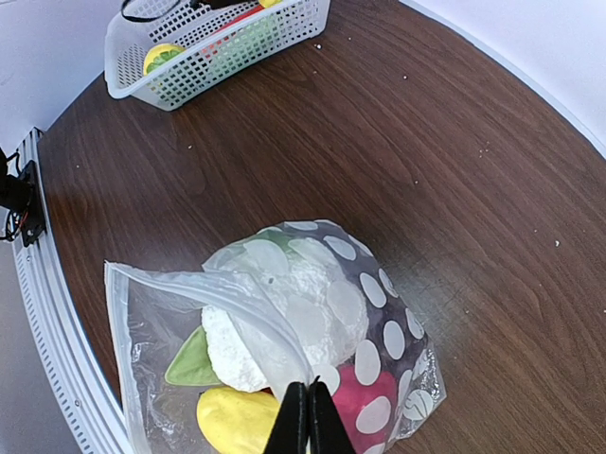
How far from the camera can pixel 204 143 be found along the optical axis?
1.343 feet

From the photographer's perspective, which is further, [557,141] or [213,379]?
[557,141]

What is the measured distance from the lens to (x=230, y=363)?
18.5 cm

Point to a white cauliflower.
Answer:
(288, 314)

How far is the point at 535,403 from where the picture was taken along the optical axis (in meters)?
0.243

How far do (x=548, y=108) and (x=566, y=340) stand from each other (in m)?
0.298

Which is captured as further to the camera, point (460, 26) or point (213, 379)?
point (460, 26)

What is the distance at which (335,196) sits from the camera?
0.351m

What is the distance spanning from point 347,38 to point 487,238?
0.341m

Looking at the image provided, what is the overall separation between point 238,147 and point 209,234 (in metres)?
0.117

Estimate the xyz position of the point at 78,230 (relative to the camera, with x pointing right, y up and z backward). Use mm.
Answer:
(-361, -8, -417)

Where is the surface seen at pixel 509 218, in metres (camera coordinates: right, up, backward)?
(0.222, 0.007, -0.306)

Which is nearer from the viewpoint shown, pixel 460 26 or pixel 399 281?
pixel 399 281

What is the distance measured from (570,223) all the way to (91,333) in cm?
63.2

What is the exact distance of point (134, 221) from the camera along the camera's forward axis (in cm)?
39.6

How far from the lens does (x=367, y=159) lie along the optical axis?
35.7 cm

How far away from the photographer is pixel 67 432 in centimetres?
32.2

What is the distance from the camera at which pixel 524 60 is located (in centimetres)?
34.6
